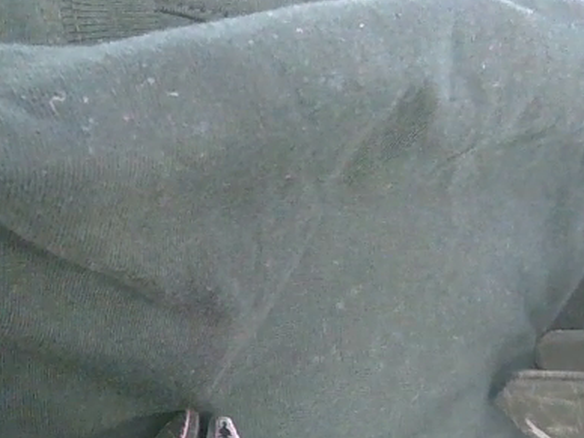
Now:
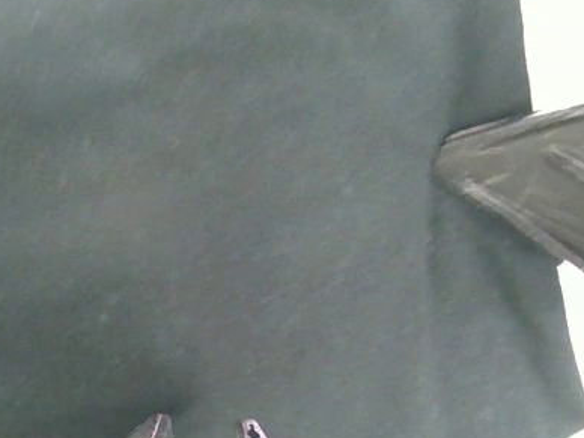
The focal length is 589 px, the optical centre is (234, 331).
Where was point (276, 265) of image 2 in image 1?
out of view
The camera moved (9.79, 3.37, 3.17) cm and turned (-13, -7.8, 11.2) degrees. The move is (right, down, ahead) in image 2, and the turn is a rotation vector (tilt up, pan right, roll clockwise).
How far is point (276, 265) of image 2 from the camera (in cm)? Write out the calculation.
In image 1: out of view, so can't triangulate
Depth by eye ~ 17.5 cm
